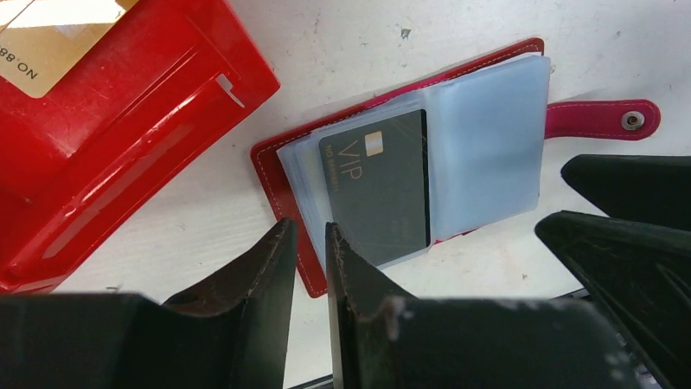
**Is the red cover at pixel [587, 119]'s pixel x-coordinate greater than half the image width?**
yes

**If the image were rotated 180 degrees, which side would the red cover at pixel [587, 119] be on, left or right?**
left

